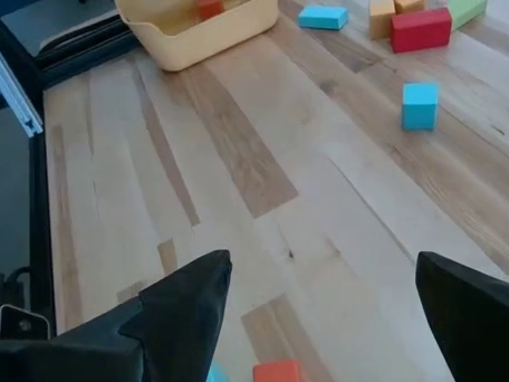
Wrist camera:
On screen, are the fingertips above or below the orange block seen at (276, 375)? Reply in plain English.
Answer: The fingertips appear above the orange block seen at (276, 375) in the frame.
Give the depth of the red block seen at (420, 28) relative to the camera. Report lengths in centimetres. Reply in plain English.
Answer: The red block seen at (420, 28) lies at roughly 39.7cm from the camera.
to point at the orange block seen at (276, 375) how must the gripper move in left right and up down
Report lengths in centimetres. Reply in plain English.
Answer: Before approaching the orange block seen at (276, 375), the arm must first move 1.9cm left and 12.4cm down.
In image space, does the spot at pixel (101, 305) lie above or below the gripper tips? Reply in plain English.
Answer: In the image, the spot at pixel (101, 305) is below the gripper tips.
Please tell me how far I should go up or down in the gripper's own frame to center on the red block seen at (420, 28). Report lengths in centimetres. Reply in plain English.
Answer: The up/down move of the end effector in its own frame that lines it up with the red block seen at (420, 28) is 9.7cm up.
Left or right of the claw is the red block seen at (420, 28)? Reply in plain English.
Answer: From the hand's current position, the red block seen at (420, 28) is to the right.
